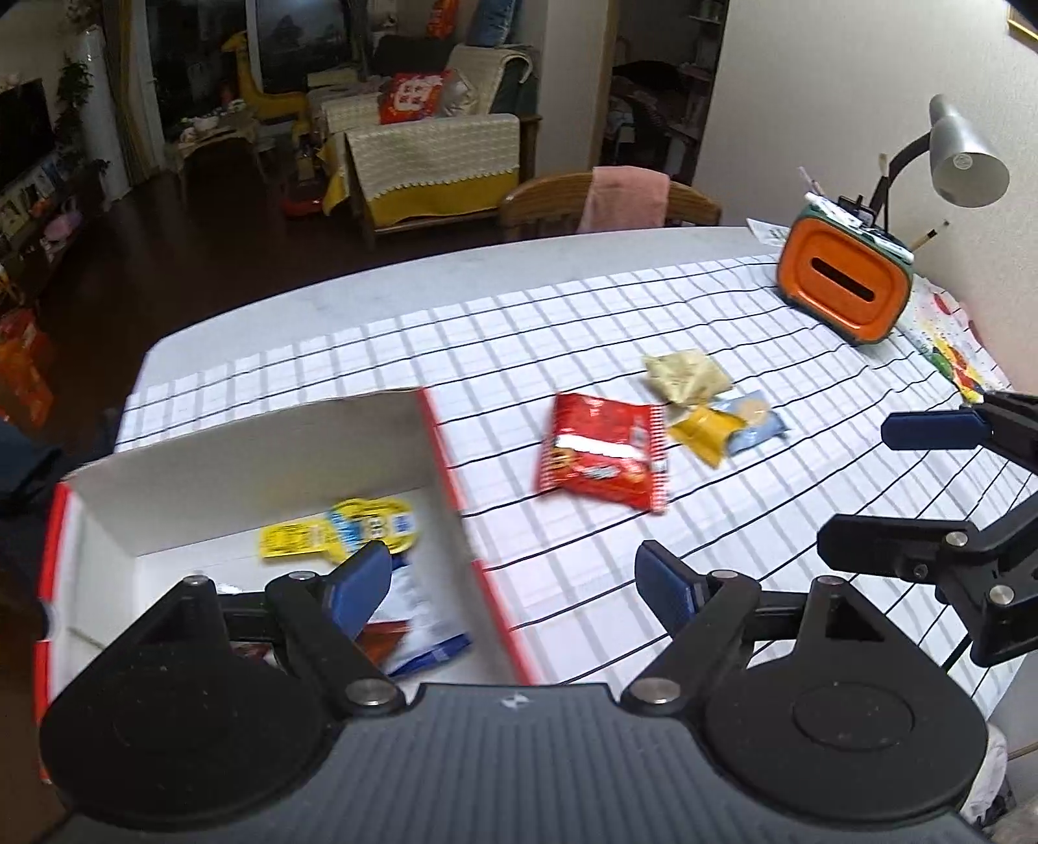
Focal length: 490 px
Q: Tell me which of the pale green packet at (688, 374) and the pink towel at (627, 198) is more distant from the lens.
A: the pink towel
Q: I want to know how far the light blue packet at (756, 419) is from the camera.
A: 42.1 cm
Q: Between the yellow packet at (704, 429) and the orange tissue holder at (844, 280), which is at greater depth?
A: the orange tissue holder
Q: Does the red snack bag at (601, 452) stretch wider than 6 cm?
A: yep
